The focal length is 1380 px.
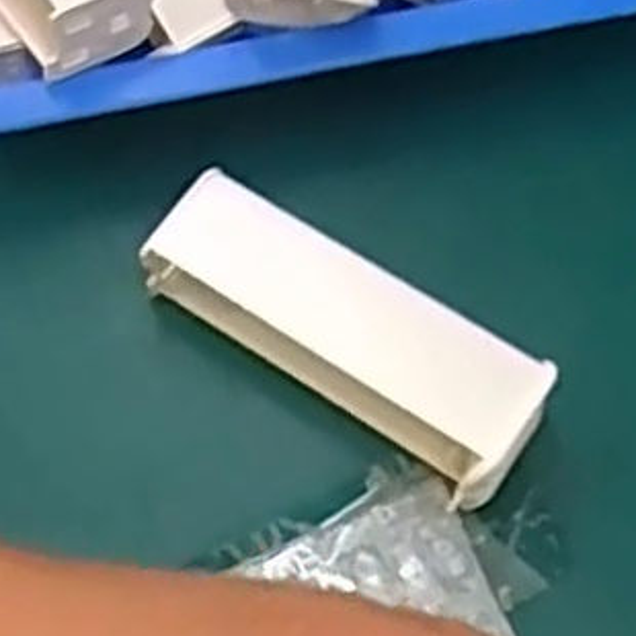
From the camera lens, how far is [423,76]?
371 millimetres

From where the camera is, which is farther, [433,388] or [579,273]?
[579,273]

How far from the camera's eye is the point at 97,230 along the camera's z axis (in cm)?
37.8

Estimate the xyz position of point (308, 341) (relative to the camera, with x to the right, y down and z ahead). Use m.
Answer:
(-0.002, 0.006, 0.340)

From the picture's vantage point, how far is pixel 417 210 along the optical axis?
1.285 ft

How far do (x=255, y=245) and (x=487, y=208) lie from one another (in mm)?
76

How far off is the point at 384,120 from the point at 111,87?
75mm

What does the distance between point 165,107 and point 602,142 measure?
120 mm

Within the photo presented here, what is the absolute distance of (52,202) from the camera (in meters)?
0.383

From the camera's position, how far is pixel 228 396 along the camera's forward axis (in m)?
0.369

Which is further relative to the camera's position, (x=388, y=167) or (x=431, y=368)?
(x=388, y=167)

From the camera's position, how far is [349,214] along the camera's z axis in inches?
15.47

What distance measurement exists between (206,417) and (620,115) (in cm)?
13.8

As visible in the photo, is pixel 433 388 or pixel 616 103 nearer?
pixel 433 388

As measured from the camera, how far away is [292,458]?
0.361m

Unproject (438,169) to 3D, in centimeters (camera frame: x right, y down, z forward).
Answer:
(3.3, -4.2, 38.6)

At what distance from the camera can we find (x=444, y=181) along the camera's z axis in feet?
1.272

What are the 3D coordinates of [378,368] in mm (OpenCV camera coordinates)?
(14, 12, 336)

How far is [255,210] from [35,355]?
78mm

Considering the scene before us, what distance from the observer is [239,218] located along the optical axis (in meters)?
0.352

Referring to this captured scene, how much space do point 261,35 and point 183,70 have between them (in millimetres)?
23
